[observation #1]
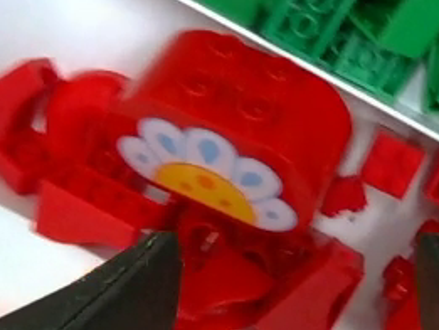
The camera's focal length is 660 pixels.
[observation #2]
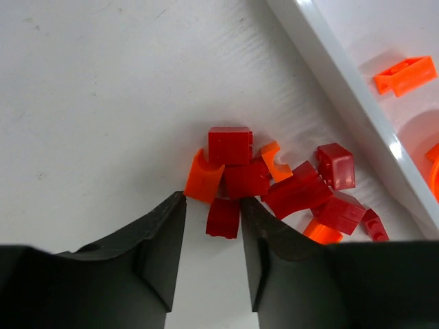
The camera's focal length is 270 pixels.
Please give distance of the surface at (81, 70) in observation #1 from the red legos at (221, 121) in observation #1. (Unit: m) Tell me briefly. Around 0.076m, point to point.
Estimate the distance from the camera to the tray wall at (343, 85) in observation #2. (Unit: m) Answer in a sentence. The depth is 0.095m.
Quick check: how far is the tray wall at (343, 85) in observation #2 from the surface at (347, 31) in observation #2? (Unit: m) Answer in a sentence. I get 0.040m.
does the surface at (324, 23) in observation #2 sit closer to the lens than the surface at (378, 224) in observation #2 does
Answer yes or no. yes
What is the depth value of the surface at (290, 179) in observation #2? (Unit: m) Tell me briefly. 0.137m or so.
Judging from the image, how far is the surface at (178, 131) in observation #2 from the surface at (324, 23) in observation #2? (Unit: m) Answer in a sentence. I'd say 0.085m.
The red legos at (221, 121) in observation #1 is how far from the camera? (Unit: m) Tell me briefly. About 0.167m.
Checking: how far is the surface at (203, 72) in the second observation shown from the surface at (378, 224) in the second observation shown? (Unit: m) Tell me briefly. Straight line: 0.119m.
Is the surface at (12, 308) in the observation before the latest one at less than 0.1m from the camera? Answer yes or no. no
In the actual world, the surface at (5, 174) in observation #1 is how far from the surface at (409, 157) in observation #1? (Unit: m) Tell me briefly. Roughly 0.125m in a straight line.
